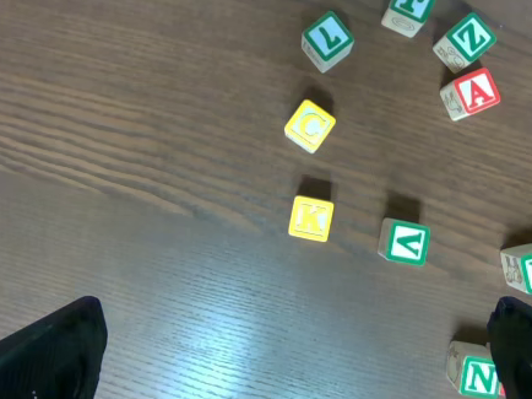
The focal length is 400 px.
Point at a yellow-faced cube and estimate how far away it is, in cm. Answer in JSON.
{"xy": [310, 124], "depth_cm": 30.4}
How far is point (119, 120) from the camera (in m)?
0.334
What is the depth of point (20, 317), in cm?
33.0
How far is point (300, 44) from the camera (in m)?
0.336
